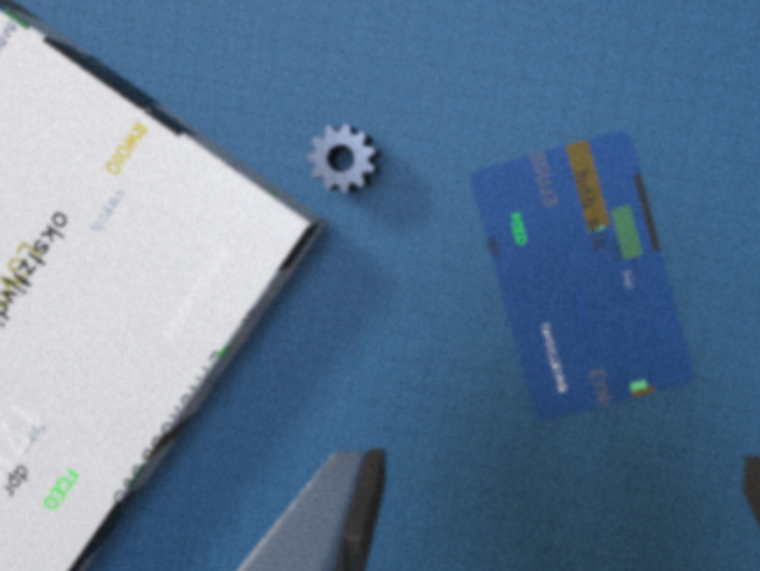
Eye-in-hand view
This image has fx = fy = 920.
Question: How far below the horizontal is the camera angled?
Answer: Around 81 degrees

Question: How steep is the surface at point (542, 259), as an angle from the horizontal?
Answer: Around 0 degrees

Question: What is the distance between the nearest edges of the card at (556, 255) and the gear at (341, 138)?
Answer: Around 29 mm

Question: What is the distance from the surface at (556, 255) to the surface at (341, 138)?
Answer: Around 79 mm

